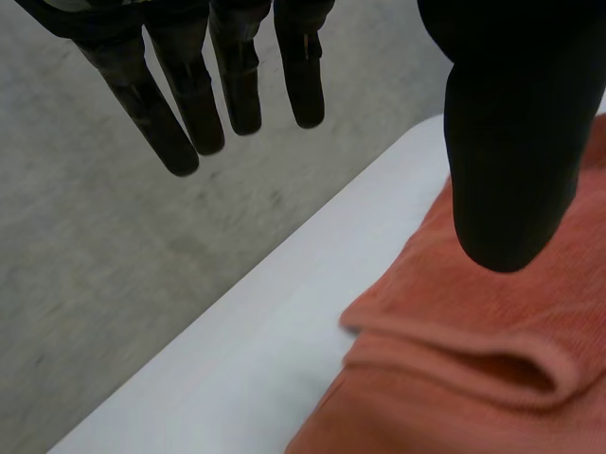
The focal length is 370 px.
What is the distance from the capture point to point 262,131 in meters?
0.636

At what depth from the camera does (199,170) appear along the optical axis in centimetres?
57.4

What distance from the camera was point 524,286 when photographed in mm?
249

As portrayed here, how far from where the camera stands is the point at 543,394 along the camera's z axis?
0.189m

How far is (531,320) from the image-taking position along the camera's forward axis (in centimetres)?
22.4

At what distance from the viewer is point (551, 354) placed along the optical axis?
196 millimetres

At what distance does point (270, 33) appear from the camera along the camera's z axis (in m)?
0.651

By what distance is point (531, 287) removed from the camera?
0.245 metres
